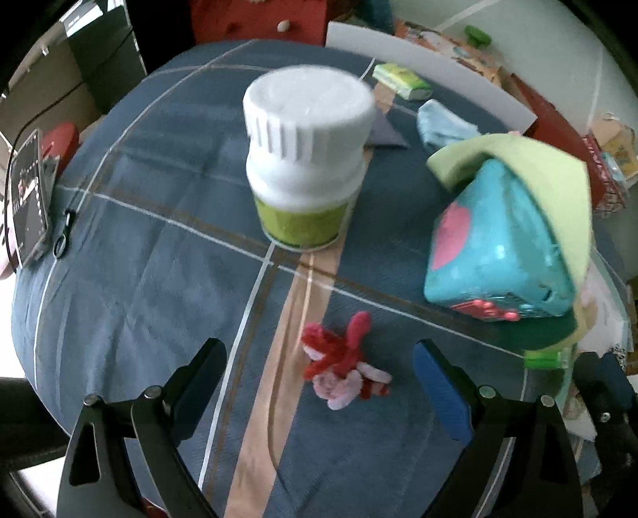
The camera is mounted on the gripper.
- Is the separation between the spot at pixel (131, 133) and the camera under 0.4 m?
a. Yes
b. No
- a.
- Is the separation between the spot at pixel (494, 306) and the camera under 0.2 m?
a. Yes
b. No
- a.
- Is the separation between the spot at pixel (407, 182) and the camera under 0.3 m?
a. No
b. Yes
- b.
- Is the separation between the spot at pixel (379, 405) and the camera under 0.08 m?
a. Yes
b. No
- b.
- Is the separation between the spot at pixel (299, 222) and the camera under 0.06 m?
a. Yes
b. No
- b.
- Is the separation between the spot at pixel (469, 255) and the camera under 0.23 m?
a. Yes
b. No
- a.
